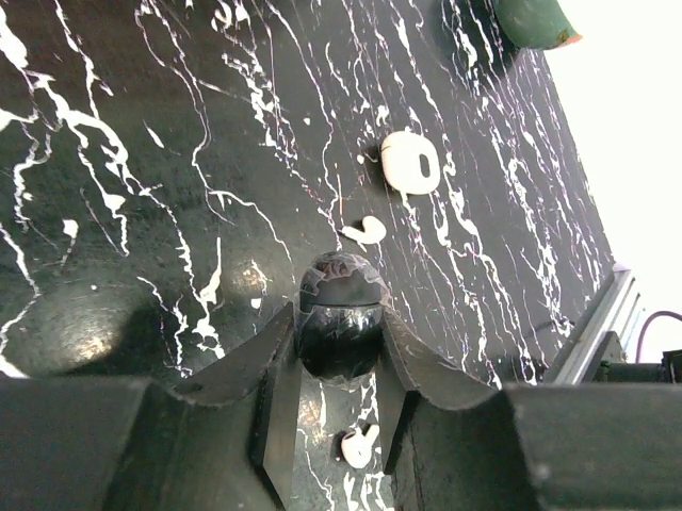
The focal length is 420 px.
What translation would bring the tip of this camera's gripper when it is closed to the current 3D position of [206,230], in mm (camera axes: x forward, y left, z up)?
(59, 67, 34)

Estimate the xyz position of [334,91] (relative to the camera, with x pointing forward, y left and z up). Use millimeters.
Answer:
(294, 6, 120)

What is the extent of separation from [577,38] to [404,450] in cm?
60.6

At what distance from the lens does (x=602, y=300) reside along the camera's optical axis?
0.59 m

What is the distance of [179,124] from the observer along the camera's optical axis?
21.0 centimetres

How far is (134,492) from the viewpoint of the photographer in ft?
0.11

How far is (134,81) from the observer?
19.9cm

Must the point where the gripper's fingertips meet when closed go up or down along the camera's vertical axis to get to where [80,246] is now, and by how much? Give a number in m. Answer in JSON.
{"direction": "up", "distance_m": 0.025}

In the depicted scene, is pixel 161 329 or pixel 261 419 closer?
pixel 261 419

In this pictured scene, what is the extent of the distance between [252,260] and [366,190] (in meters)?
0.11

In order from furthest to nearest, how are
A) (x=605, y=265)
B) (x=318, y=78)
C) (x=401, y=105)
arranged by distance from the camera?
(x=605, y=265), (x=401, y=105), (x=318, y=78)

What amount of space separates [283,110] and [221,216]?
3.44 inches

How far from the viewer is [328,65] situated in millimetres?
295

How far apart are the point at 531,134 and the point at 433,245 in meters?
0.30

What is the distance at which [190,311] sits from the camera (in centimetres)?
19.5

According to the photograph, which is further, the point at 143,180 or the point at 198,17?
the point at 198,17

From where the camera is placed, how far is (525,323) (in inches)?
16.49

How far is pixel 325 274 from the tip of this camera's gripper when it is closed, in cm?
3.5

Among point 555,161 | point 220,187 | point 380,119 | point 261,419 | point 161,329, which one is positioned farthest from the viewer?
point 555,161

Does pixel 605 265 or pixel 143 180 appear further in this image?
pixel 605 265

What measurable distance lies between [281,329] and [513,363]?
333 millimetres

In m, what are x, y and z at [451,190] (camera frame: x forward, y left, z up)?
(0.373, -0.098, 0.062)

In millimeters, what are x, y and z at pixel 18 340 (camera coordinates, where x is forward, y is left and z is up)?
(151, 119, -30)

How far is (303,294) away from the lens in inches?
4.69

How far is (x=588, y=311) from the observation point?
54.3 centimetres

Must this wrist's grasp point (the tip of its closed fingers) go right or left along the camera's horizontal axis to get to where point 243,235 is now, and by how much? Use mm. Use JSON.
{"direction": "left", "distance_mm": 51}

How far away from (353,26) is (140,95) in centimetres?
19.4
